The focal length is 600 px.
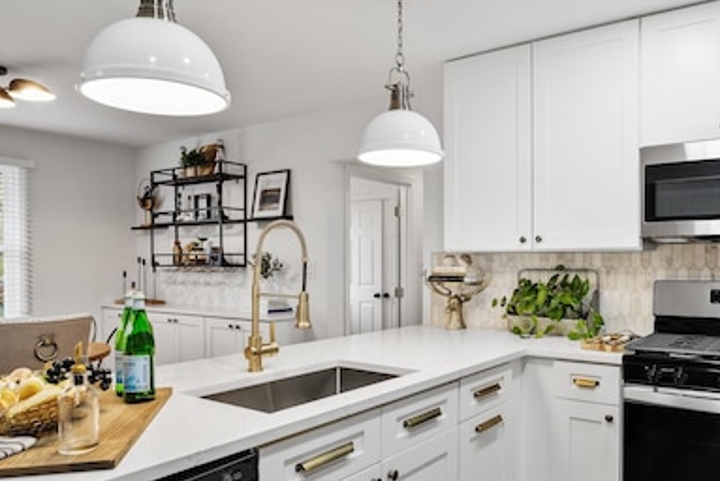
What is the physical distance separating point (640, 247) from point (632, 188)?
0.88ft

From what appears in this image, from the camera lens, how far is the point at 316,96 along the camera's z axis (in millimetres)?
4247

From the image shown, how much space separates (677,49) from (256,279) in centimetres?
202

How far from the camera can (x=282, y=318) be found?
456cm

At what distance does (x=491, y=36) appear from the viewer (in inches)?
116

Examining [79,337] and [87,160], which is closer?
[79,337]

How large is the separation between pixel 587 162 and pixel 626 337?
33.4 inches

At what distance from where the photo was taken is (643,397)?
87.0 inches

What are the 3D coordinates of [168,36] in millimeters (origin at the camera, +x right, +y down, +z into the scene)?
(-393, -427, 1324)

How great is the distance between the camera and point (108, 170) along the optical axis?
617cm

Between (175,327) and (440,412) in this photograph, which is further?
(175,327)

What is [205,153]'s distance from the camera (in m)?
5.37

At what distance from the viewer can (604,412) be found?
2351mm

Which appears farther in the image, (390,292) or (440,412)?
(390,292)

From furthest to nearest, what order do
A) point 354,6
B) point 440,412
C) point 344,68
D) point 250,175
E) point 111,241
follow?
1. point 111,241
2. point 250,175
3. point 344,68
4. point 354,6
5. point 440,412

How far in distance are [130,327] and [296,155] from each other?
3.32 metres

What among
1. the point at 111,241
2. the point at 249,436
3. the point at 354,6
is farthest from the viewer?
the point at 111,241

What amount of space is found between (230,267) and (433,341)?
2903 millimetres

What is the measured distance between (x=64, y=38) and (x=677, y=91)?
3.00 metres

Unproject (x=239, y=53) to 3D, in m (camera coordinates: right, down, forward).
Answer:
(-0.64, -1.02, 3.39)

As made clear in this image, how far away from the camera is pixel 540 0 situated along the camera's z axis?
2517 millimetres

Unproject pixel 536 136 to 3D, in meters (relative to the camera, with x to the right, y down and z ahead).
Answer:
(0.89, -0.52, 2.92)

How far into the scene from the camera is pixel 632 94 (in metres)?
2.60
